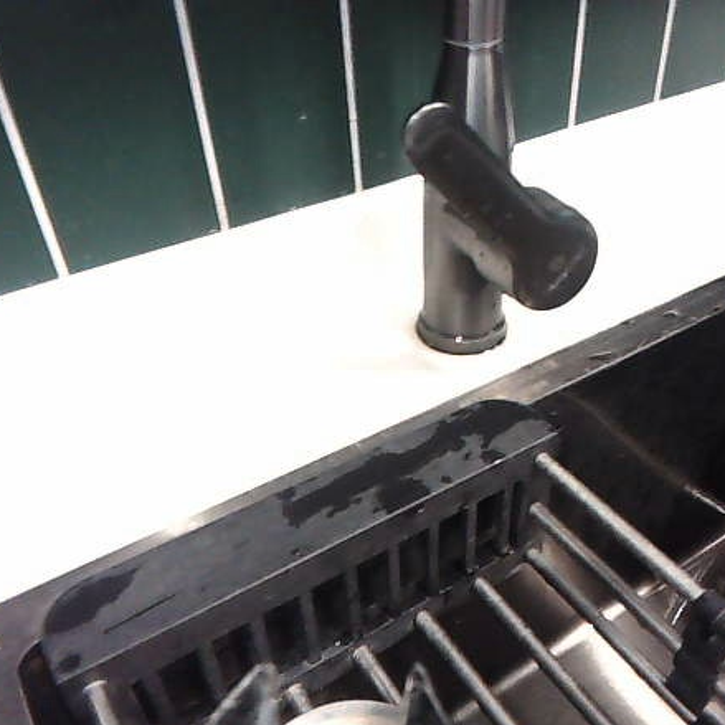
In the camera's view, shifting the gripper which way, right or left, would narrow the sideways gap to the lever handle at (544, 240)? Right
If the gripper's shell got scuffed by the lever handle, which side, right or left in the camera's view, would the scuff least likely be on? Left
